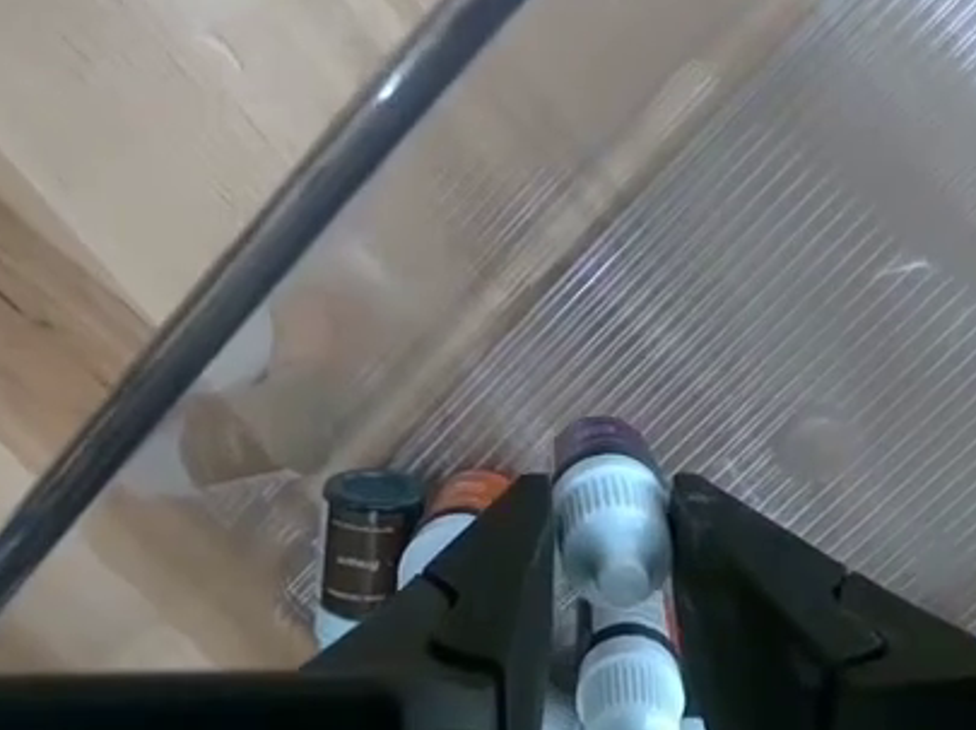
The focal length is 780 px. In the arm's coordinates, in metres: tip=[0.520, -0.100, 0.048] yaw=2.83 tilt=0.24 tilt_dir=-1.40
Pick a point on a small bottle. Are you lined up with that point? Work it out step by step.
Small bottle: pixel (608, 490)
Where the gripper would land: (618, 504)
Offset right in the picture ~ -0.001 m
Offset up in the picture ~ 0.004 m
Picture right, in the arm's axes = (cos(yaw), sin(yaw)) = (cos(2.83), sin(2.83)) = (-0.952, 0.307)
Picture up, in the arm's axes = (-sin(yaw), cos(yaw)) = (-0.307, -0.952)
Move = offset right * picture right + offset up * picture up = -0.001 * (-0.952, 0.307) + 0.004 * (-0.307, -0.952) = (0.000, -0.004) m
Target = tip + move = (0.520, -0.100) + (0.000, -0.004) = (0.520, -0.104) m
Distance to move = sqrt(0.000**2 + (-0.004)**2) = 0.004 m
Lined up (within 0.02 m)? 0.004 < 0.02, so yes
